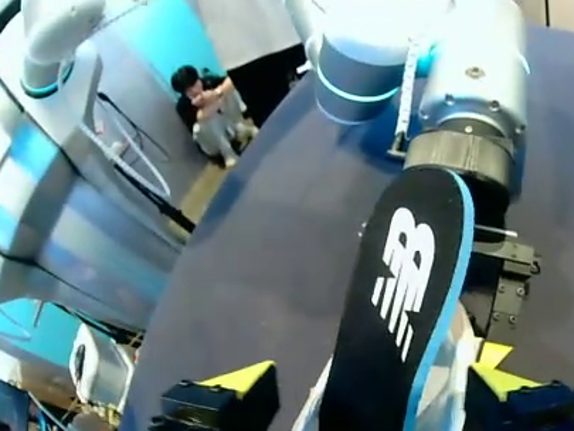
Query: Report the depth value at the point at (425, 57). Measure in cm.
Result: I'd say 22.7 centimeters.
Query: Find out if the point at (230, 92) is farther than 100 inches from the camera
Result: nope
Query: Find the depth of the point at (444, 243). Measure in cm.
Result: Approximately 10.1 centimeters.
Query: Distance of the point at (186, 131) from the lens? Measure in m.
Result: The point at (186, 131) sits about 2.224 meters away.
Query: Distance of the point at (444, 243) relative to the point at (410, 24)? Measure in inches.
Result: Approximately 8.7 inches.
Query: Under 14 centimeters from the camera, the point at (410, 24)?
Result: nope
